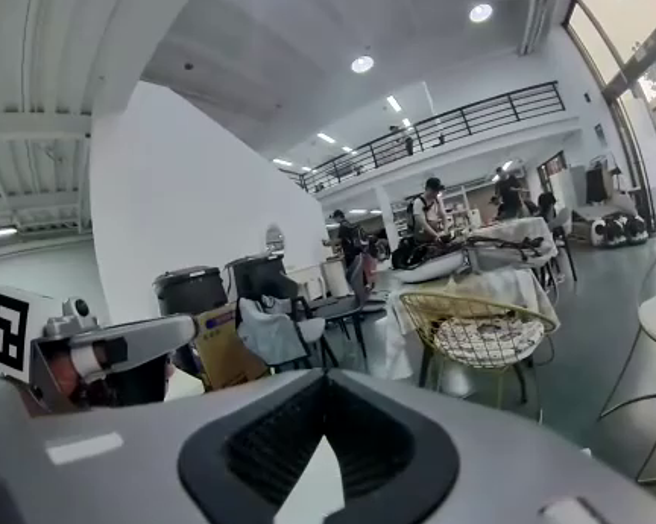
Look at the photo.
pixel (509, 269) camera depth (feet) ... 2.6
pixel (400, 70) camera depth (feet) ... 15.9
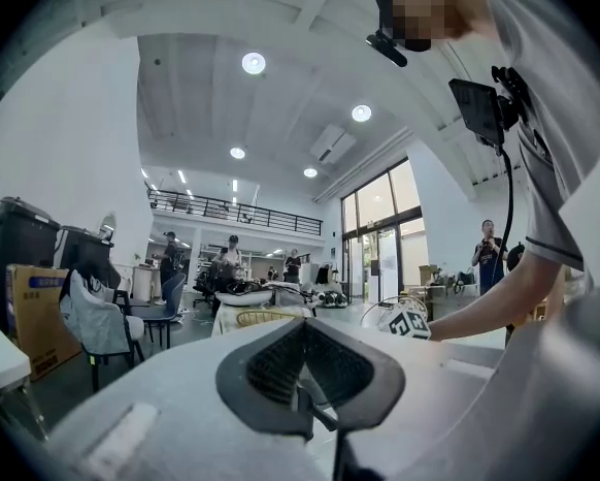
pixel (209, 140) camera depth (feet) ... 17.1
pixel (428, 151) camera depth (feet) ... 9.9
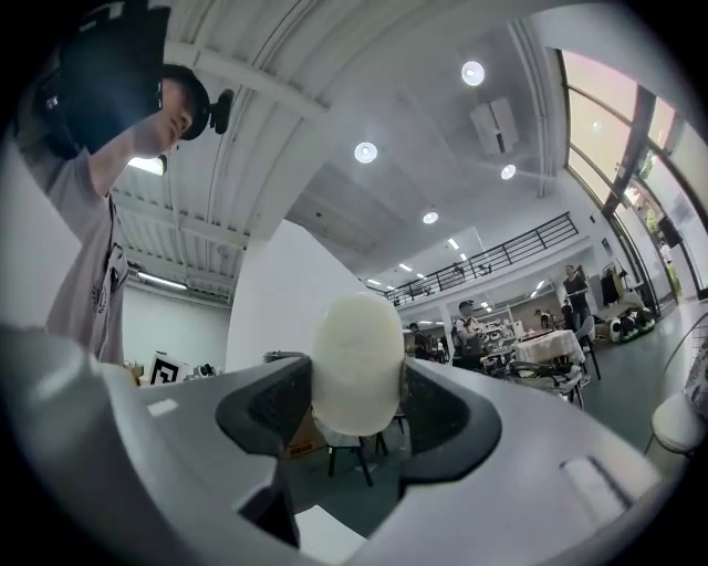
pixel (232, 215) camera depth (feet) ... 5.7
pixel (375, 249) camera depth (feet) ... 26.5
